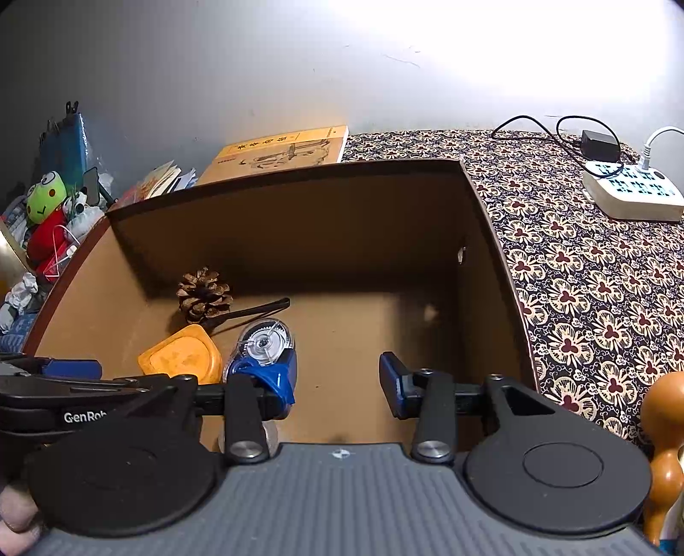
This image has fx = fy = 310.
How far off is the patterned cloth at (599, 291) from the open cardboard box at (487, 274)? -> The open cardboard box at (487, 274) and the patterned cloth at (599, 291) are 17.0 centimeters apart.
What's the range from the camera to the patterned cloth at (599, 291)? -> The camera sees the patterned cloth at (599, 291) at a depth of 21.8 centimeters.
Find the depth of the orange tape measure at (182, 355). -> Seen from the camera, the orange tape measure at (182, 355) lies at a depth of 21.5 centimeters.
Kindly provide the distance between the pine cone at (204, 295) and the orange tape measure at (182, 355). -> Between the pine cone at (204, 295) and the orange tape measure at (182, 355), the distance is 5.8 centimeters.
